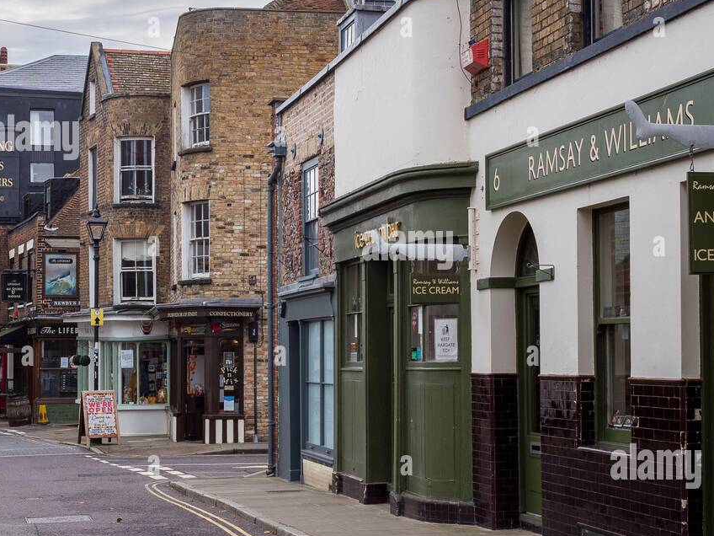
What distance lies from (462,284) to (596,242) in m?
3.01

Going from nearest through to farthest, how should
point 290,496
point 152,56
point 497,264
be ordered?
1. point 497,264
2. point 290,496
3. point 152,56

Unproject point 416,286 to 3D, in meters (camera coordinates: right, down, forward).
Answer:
(0.71, 0.23, 14.51)

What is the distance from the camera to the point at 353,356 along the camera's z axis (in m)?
18.4

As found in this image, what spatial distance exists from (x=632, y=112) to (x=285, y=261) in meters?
14.2

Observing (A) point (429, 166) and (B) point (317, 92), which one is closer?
(A) point (429, 166)

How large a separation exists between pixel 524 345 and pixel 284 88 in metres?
22.2

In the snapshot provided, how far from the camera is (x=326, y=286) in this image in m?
18.9

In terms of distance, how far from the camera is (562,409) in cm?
1205

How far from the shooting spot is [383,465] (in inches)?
680

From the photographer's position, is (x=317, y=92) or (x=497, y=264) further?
(x=317, y=92)

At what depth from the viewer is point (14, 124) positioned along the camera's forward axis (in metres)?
61.6

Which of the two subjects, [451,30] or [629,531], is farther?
[451,30]

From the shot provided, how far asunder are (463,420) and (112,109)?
2657 cm

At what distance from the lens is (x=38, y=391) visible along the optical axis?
47.3m

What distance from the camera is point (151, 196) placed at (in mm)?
38684

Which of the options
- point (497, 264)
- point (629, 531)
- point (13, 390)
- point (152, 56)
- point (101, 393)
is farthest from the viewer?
point (13, 390)

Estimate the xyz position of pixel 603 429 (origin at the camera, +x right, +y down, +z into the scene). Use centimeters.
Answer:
(238, 156, 1166)

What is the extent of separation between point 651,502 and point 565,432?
1.89 metres

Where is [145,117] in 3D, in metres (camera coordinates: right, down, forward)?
(-6.61, -4.70, 38.42)

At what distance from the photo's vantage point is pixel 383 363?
677 inches

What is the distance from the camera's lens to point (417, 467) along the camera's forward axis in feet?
50.0

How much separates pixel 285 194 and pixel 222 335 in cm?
1338
